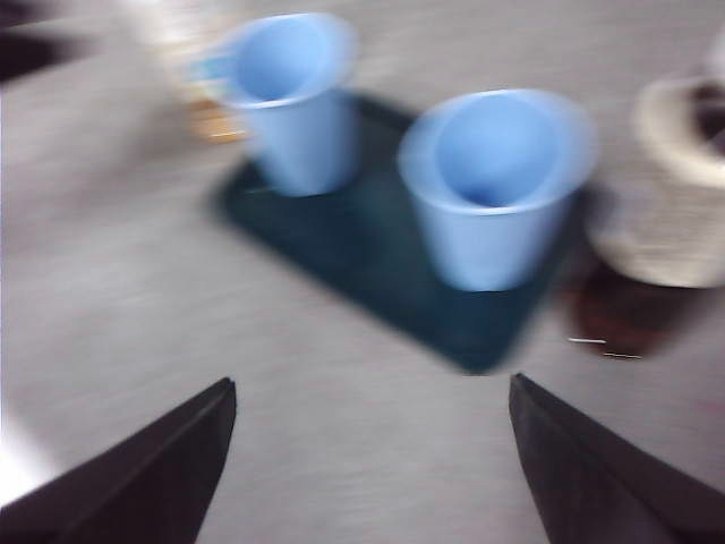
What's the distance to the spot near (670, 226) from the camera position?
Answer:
202 millimetres
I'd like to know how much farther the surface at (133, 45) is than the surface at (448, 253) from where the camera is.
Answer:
225 millimetres
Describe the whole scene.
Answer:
Two light blue cups stand on a dark tray that rests on a grey surface. A cream and brown object is partly visible at the right, and something with clear and orange parts is behind the left cup. Two dark gripper fingers reach in from the bottom of the slightly blurry view.
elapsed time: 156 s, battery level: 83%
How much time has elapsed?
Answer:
156 s
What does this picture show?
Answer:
A gripper's view of two blue cups on a dark tray, with other items partly visible nearby.
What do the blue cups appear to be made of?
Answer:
Probably plastic
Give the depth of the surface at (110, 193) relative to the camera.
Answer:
439 millimetres
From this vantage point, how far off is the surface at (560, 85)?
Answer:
429 millimetres
